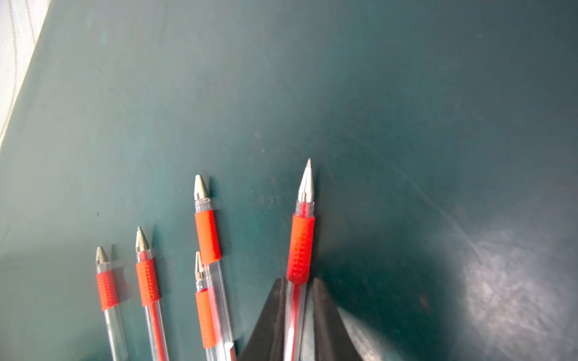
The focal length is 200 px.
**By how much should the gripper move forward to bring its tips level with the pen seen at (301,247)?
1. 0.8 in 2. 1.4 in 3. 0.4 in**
3. 0.4 in

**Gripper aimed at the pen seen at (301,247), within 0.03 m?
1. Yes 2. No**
1. Yes

